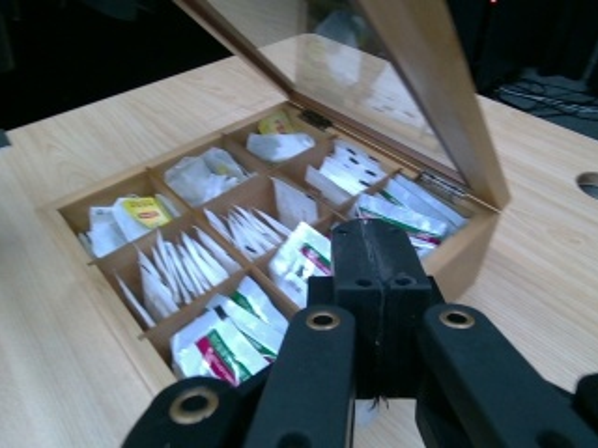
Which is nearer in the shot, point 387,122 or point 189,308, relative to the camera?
point 189,308

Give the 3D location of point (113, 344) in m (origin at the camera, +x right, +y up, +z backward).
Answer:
(-0.131, -0.086, -0.299)

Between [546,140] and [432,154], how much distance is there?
0.272m

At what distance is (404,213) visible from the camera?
10.44 inches

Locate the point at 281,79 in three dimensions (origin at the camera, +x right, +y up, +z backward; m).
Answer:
(-0.015, 0.126, -0.356)

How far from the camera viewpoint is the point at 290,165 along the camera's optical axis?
1.057ft

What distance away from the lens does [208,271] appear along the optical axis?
0.826 ft

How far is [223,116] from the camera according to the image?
1.731 ft

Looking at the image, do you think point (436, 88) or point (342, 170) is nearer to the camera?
point (436, 88)

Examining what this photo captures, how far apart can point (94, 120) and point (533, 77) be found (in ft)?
6.868

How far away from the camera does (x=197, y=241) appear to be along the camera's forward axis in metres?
0.279

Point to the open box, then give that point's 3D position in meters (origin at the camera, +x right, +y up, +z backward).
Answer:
(105, 211), at (-0.139, 0.009, -0.305)

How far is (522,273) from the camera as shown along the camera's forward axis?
316 millimetres

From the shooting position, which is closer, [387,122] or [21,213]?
[387,122]

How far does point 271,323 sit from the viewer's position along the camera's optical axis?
8.91 inches

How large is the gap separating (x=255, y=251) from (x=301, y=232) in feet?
0.105

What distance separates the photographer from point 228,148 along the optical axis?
0.351 metres

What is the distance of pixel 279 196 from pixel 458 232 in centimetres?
13.5

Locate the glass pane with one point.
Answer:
(357, 75)
